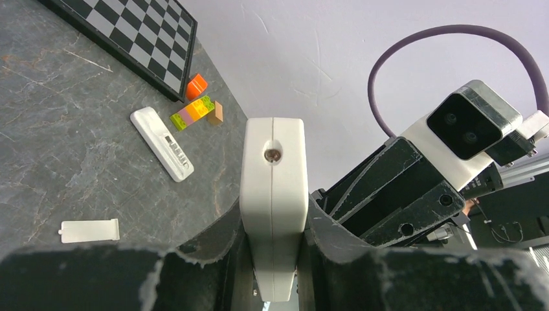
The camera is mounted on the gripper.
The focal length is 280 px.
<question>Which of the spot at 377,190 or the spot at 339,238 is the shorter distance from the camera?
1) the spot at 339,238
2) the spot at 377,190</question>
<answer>1)</answer>
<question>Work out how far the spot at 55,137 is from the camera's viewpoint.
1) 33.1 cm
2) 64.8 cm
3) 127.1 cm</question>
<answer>1)</answer>
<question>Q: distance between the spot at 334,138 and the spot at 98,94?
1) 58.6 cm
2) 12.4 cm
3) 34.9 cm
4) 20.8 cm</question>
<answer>1)</answer>
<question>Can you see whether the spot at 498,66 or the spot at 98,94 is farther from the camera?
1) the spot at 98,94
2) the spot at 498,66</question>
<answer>2)</answer>
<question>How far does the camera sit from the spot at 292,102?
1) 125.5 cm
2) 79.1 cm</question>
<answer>2)</answer>
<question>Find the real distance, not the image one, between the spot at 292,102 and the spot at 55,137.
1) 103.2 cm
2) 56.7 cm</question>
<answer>2)</answer>
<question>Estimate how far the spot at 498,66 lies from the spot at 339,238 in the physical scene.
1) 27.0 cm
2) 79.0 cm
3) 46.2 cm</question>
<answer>2)</answer>
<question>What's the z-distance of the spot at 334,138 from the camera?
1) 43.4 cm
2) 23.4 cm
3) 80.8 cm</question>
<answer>3)</answer>
